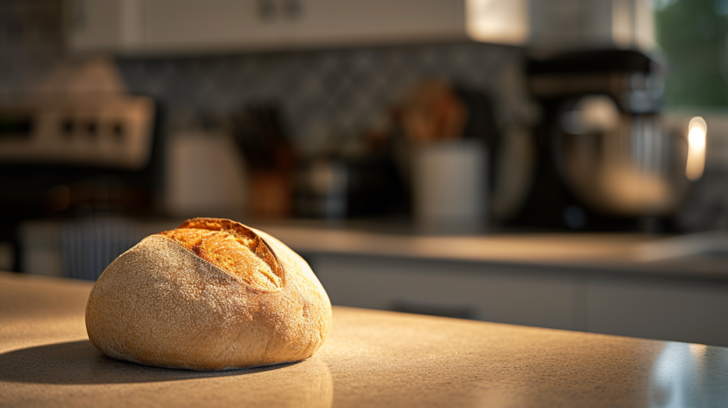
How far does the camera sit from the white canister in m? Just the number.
1.91
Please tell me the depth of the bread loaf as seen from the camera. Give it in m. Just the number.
0.92
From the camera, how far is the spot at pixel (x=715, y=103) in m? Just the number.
1.95
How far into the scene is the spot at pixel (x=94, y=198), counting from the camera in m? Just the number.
2.24
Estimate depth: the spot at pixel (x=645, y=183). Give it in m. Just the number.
1.73
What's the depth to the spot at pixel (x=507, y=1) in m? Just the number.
1.91
